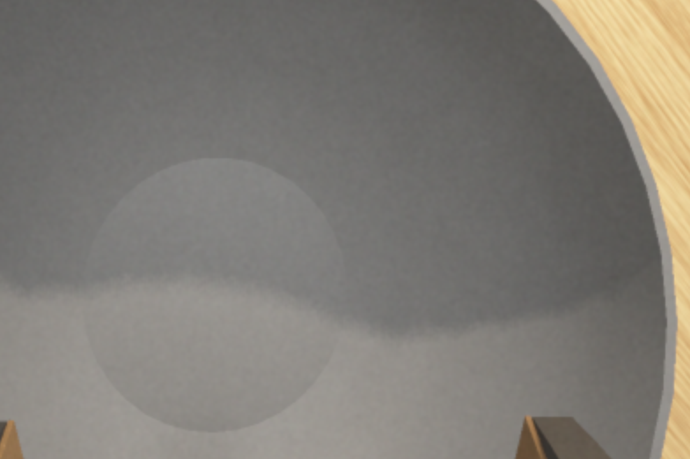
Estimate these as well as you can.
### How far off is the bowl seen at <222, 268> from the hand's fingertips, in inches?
around 3.9 in

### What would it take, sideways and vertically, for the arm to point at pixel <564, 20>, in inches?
2.7 in to the right, 1.3 in up

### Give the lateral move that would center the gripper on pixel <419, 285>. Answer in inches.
1.7 in to the right

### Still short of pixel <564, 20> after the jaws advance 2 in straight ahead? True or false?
true

